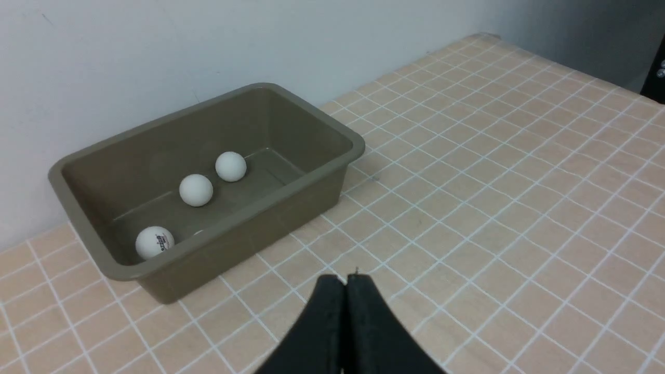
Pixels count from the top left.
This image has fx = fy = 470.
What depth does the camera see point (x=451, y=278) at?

51.1 centimeters

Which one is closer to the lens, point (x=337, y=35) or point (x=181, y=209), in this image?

point (x=181, y=209)

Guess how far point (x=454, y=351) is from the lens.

44.3 centimeters

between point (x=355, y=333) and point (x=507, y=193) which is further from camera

point (x=507, y=193)

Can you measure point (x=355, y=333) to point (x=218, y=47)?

58.9 centimeters

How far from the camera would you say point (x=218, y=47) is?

61.3 centimeters

